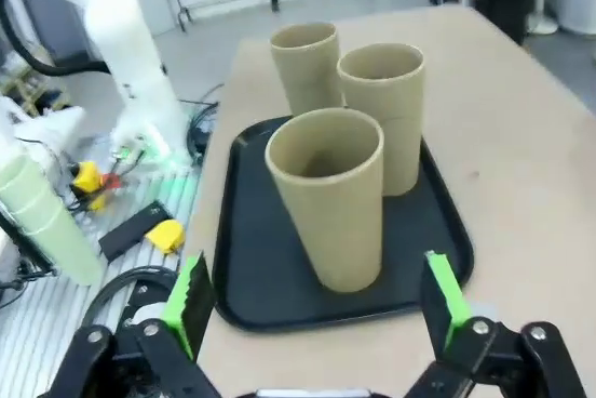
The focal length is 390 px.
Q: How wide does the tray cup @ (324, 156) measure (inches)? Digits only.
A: 2.9
